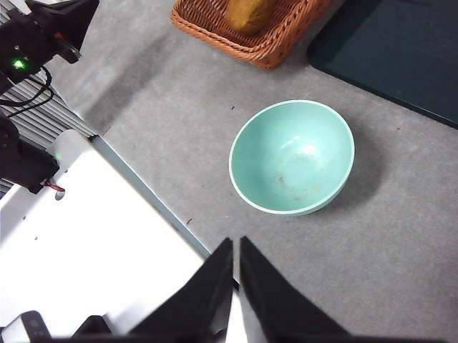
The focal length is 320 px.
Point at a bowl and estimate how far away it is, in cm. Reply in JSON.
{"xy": [293, 158], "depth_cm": 36.4}
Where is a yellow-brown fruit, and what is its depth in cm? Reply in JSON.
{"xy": [250, 14], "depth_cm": 41.1}
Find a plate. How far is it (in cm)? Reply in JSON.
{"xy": [401, 50], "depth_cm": 36.0}
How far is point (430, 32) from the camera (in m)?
0.35
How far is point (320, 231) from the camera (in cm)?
32.1
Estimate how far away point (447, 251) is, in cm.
27.4
